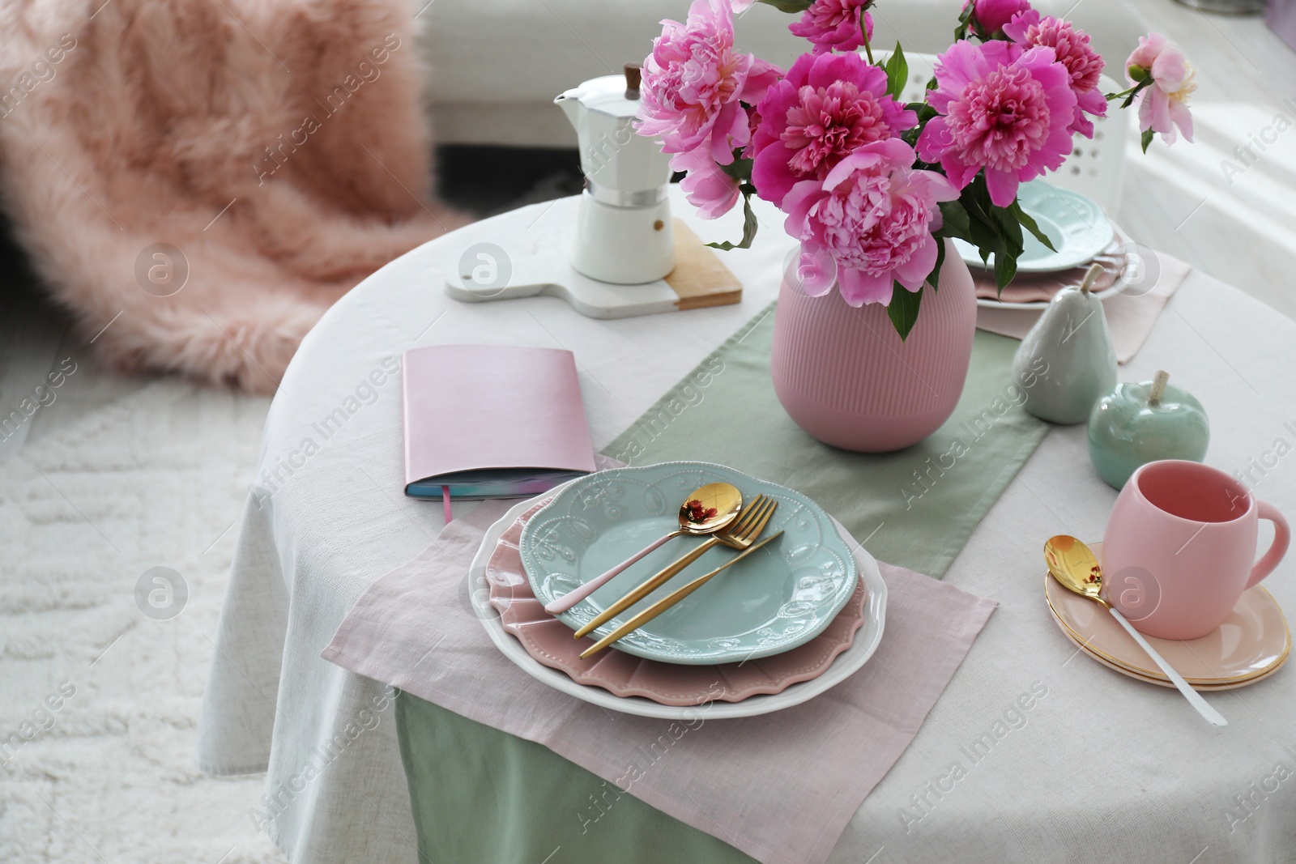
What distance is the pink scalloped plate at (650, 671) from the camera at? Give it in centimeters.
105.1
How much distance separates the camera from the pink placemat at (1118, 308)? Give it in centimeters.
150.3
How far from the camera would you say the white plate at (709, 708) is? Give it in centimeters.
102.1
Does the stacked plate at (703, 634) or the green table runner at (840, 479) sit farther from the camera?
green table runner
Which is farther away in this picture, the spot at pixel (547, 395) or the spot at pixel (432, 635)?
spot at pixel (547, 395)
